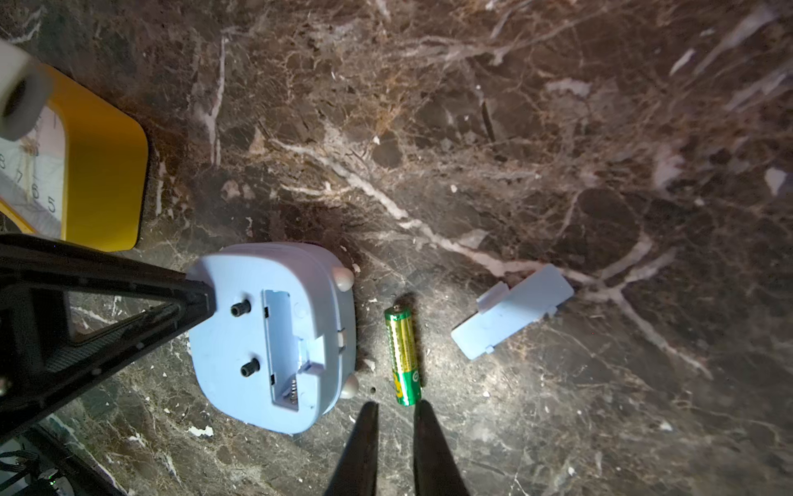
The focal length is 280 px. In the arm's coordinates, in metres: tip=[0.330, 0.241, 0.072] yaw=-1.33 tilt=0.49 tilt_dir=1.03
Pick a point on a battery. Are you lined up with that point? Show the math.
Battery: pixel (397, 314)
Going straight down, the gripper lands at: (433, 343)
Offset right in the image ≈ -0.016 m
Offset up in the image ≈ 0.017 m
Image right, in the arm's axes = (cos(yaw), sin(yaw)) = (cos(-1.33), sin(-1.33)) = (0.238, -0.971)
Image up, in the arm's axes = (-sin(yaw), cos(yaw)) = (0.971, 0.238)
Move = offset right * image right + offset up * image up = -0.016 * (0.238, -0.971) + 0.017 * (0.971, 0.238) = (0.013, 0.020) m
Target = tip + move = (0.330, 0.241) + (0.013, 0.020) = (0.343, 0.261) m
Distance to move = sqrt(0.013^2 + 0.020^2) = 0.024 m
Lined up (within 0.02 m)? 0.024 >= 0.02, so no
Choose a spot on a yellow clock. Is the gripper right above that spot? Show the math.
Yellow clock: pixel (72, 171)
Going straight down, the gripper lands at: (433, 343)
Offset right in the image ≈ -0.219 m
Offset up in the image ≈ 0.088 m
Image right, in the arm's axes = (cos(yaw), sin(yaw)) = (cos(-1.33), sin(-1.33)) = (0.238, -0.971)
Image up, in the arm's axes = (-sin(yaw), cos(yaw)) = (0.971, 0.238)
Move = offset right * image right + offset up * image up = -0.219 * (0.238, -0.971) + 0.088 * (0.971, 0.238) = (0.033, 0.234) m
Target = tip + move = (0.330, 0.241) + (0.033, 0.234) = (0.363, 0.475) m
Distance to move = sqrt(0.033^2 + 0.234^2) = 0.236 m
Lined up (within 0.02 m)? 0.236 >= 0.02, so no
